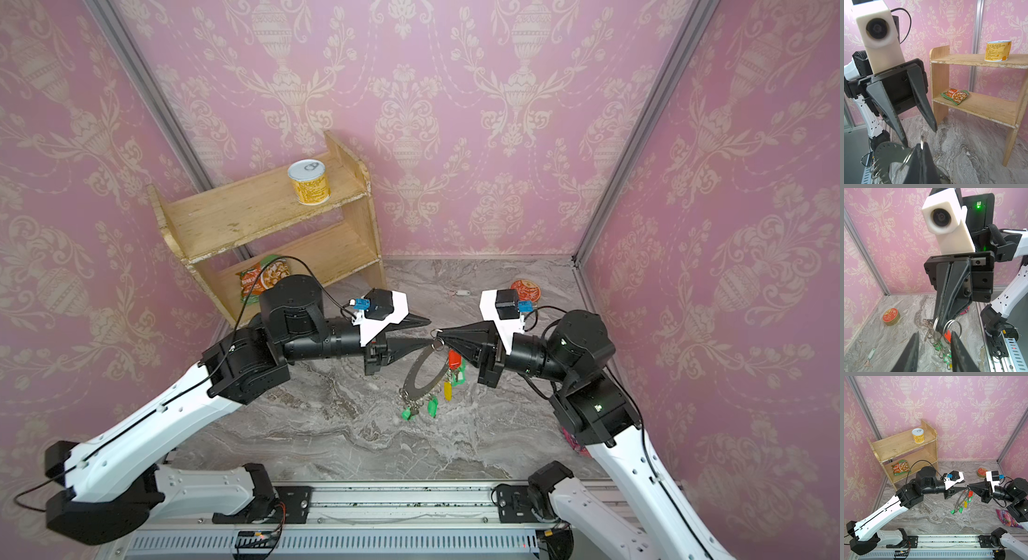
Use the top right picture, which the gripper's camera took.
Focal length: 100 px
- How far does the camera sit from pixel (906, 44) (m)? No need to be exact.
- The depth is 0.68m.
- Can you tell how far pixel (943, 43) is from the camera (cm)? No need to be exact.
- Close to 77cm.
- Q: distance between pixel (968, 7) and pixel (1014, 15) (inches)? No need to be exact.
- Just about 12in.
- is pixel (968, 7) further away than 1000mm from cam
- No
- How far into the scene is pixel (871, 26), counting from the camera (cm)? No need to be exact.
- 9cm from the camera.
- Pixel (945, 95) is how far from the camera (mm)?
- It's 618mm away.
